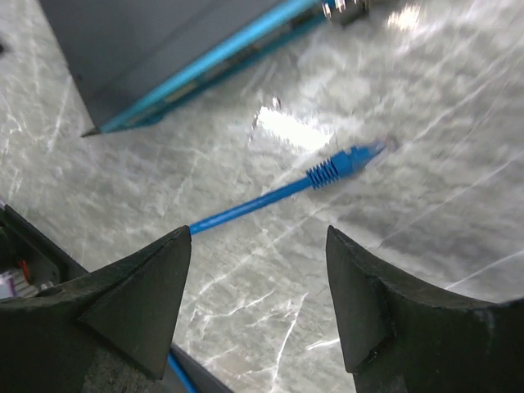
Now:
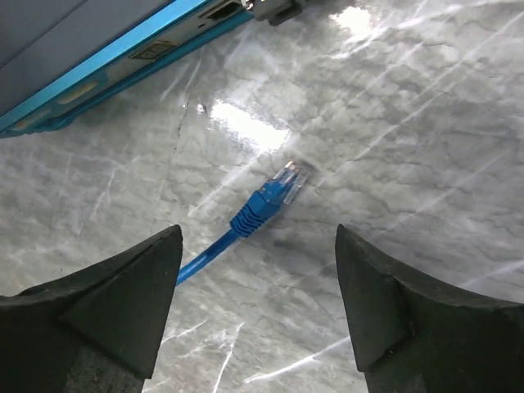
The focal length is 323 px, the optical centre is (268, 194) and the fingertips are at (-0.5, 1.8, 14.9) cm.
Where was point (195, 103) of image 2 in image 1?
[270, 97]
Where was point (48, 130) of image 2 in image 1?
[144, 126]
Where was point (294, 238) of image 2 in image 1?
[357, 213]
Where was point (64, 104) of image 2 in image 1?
[168, 102]
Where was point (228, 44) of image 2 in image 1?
[301, 46]
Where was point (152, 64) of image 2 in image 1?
[235, 66]
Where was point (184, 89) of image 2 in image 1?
[261, 86]
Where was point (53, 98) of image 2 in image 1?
[162, 97]
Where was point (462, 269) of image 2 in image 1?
[517, 239]
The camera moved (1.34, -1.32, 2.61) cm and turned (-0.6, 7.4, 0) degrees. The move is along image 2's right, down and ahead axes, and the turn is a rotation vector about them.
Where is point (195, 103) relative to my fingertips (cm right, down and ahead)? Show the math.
Match in image 1: (270, 97)
Lens distortion: small
Corrected for the turn = (270, 97) rotated by (0.6, -7.4, 0) degrees = (228, 93)
Parallax in x = 228 - 195 = 33 px
Pixels from centre = 228 - 268 = -40 px
Depth = (focal length * move right - pixels from centre * move ahead) / parallax = (323 * 1.34 - (-40) * 2.61) / 33 = (432.82 - (-104.4)) / 33 = 537.22 / 33 = 16.3 cm
Right of the camera = (x - centre x) * depth / focal length = (195 - 268) * 16.3 / 323 = -3.7 cm
Down from the camera = (y - centre y) * depth / focal length = (103 - 194) * 16.3 / 323 = -4.6 cm
Offset = (right, down, depth) - fingertips = (-3.7, -4.6, 16.3) - (-0.5, 1.8, 14.9) = (-3.2, -6.4, 1.4) cm
Between the fingers? no
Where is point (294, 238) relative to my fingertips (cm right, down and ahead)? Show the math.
Match in image 1: (357, 213)
Lens distortion: small
Corrected for the turn = (357, 213) rotated by (0.6, -7.4, 0) degrees = (313, 209)
Parallax in y = 209 - 238 = -29 px
Pixels from centre = 209 - 194 = 15 px
Depth = (focal length * move down - pixels from centre * move ahead) / parallax = (323 * (-1.32) - 15 * 2.61) / (-29) = (-426.36 - 39.15) / (-29) = -465.51 / (-29) = 16.1 cm
Right of the camera = (x - centre x) * depth / focal length = (294 - 268) * 16.1 / 323 = 1.3 cm
Down from the camera = (y - centre y) * depth / focal length = (238 - 194) * 16.1 / 323 = 2.2 cm
Offset = (right, down, depth) - fingertips = (1.3, 2.2, 16.1) - (-0.5, 1.8, 14.9) = (1.8, 0.4, 1.2) cm
Between the fingers? maybe
